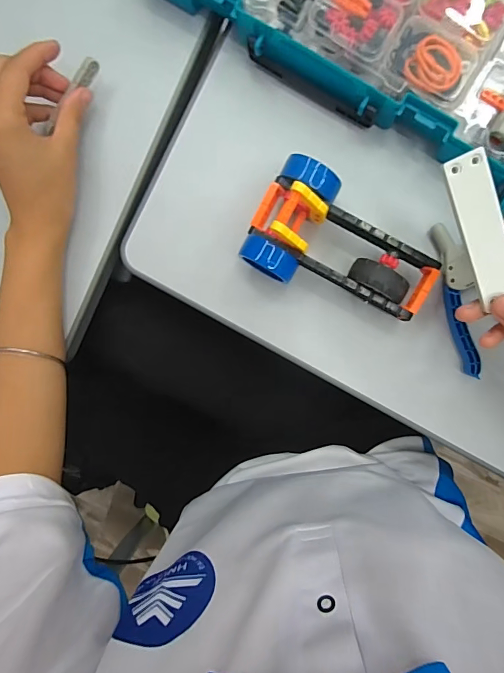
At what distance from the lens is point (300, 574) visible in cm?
25.4

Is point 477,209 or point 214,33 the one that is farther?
point 214,33

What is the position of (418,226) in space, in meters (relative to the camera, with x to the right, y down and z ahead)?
(0.145, -0.094, 0.356)

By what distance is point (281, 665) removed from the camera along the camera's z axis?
0.648ft

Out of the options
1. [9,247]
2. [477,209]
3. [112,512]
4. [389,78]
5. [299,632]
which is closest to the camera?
[299,632]

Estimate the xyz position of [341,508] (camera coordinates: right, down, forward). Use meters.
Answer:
(0.070, 0.135, 0.308)

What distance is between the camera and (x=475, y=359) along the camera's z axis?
34.4 centimetres

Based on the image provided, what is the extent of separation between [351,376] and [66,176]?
0.301 m

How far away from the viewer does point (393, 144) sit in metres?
0.361

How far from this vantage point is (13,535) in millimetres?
303

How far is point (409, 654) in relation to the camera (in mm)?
193

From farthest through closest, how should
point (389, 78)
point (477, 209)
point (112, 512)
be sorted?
point (112, 512) → point (389, 78) → point (477, 209)

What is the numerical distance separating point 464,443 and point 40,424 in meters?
0.378

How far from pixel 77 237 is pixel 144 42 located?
0.596ft

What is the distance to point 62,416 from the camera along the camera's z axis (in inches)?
15.20

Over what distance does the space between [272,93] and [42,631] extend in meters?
0.441

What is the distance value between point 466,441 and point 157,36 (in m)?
0.453

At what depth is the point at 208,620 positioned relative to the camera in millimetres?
231

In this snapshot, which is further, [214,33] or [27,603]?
[214,33]

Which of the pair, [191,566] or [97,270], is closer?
[191,566]

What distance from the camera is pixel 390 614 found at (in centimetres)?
21.6

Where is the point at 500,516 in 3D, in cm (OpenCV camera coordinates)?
(62.0, 45.0, 96.5)

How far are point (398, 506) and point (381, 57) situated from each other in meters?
0.349
